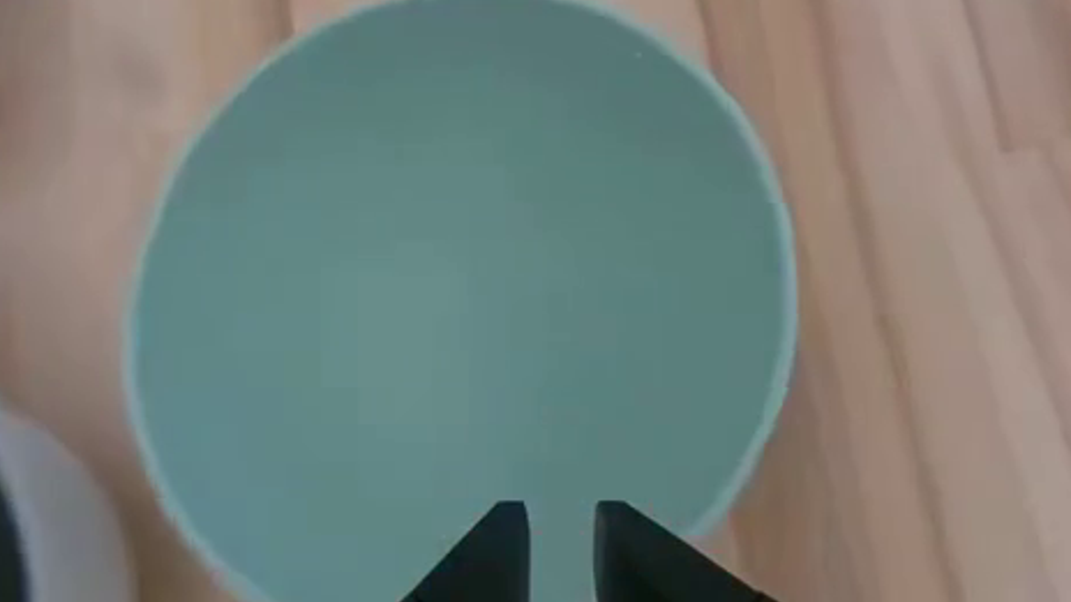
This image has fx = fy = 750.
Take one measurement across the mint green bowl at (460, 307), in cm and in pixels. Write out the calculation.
Actual span ≈ 14.8 cm
Edges: (130, 328), (794, 298)
Span in the image = sqrt((794 - 130)^2 + (328 - 298)^2) = 665 px
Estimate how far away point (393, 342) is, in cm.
20.5
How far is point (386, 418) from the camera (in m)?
0.202
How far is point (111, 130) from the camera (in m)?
0.280
